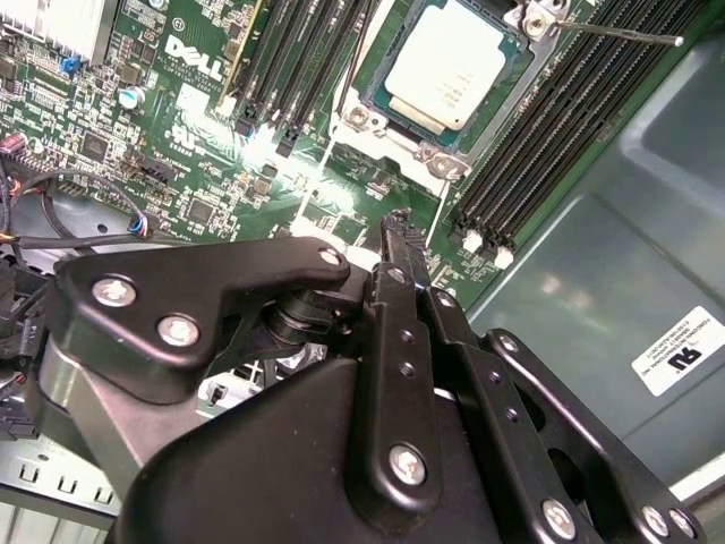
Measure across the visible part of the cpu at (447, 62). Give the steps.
True size ≈ 4.2 cm
Opposite edges: (408, 38), (489, 88)
Size in pixels = sqrt((489 - 408)^2 + (88 - 38)^2) = 95 px
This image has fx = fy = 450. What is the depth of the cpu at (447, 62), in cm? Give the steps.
Depth = focal length * true size / size in pixels = 450 * 4.2 / 95 = 19.9 cm
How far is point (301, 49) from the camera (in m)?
0.195
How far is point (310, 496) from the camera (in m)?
0.061
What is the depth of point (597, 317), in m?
0.183
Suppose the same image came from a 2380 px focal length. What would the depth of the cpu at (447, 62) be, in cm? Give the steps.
Depth = focal length * true size / size in pixels = 2380 * 4.2 / 95 = 105.2 cm
